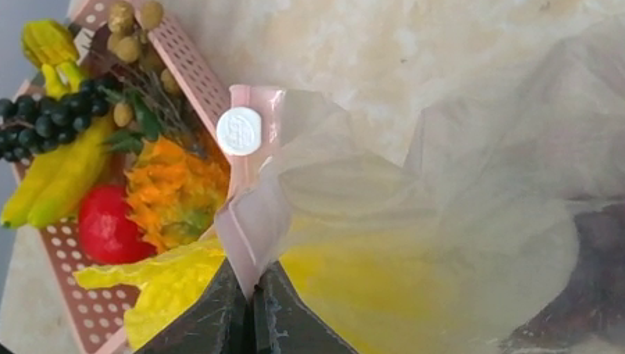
Estimate how far the spot at pixel (624, 122) lies from the spot at pixel (60, 314) in the physical scene. Roughly is fine. Reply in plain English.
Straight-line distance, the spot at pixel (60, 314) to the spot at pixel (624, 122): 55cm.
Is the spot at pixel (242, 213) set back farther from the camera than the spot at pixel (564, 197)? (Y/N)
N
Give the 3D distance separating the spot at pixel (242, 213) and the spot at pixel (522, 43). Roughly is fine. Use a full sentence.
distance from the spot at pixel (242, 213) to the spot at pixel (522, 43) is roughly 32cm
What's the distance from my viewpoint to the spot at pixel (60, 314)? Roughly is fine. Use a full sentence.
The camera is separated from the spot at pixel (60, 314) by 62cm.
What's the distance to the spot at pixel (624, 122) from the camera position? Roughly is fine. Use a full sentence.
The distance between the lens and the spot at pixel (624, 122) is 36cm.
Is the spot at pixel (278, 74) further back in the scene than the spot at pixel (474, 99)? (Y/N)
Y
What is the distance between the camera and the spot at pixel (522, 43)? Roughly is fine. Use a full sentence.
Looking through the camera, the spot at pixel (522, 43) is about 41cm away.
